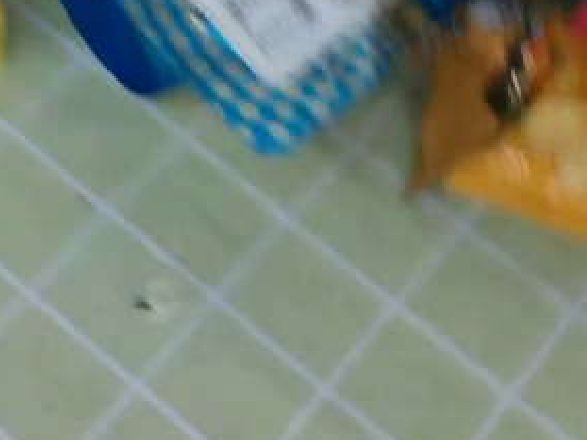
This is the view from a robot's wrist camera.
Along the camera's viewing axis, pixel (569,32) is 0.486 m out.
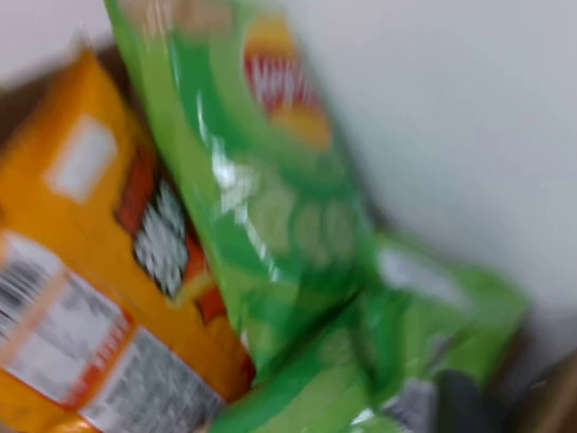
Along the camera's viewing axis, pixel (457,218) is 0.334 m out.
